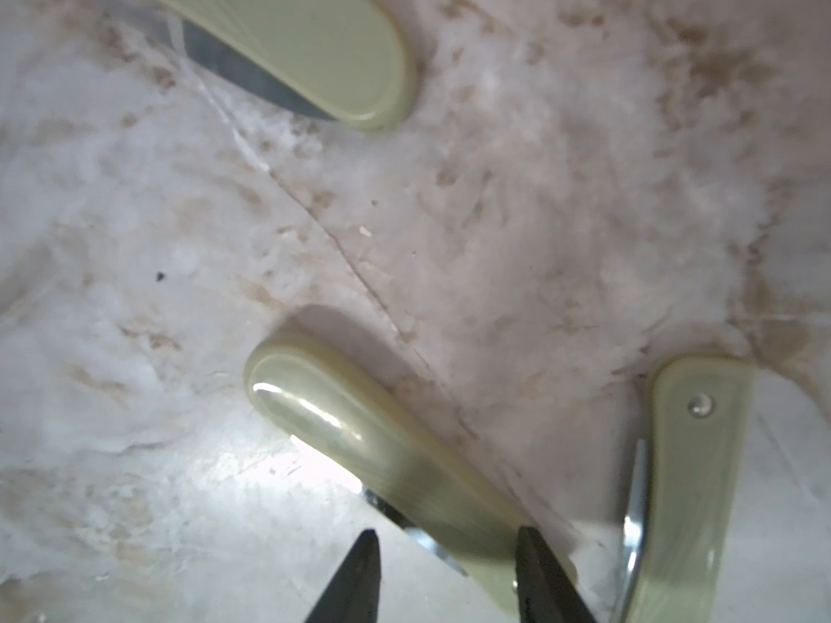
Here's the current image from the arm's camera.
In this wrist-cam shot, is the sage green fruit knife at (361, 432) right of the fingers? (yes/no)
no
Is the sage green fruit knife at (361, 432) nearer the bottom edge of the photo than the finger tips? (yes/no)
No.
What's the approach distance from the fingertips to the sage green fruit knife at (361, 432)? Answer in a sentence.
Measured along the approach axis, the fingertips are short of the sage green fruit knife at (361, 432) by 0.01 metres.
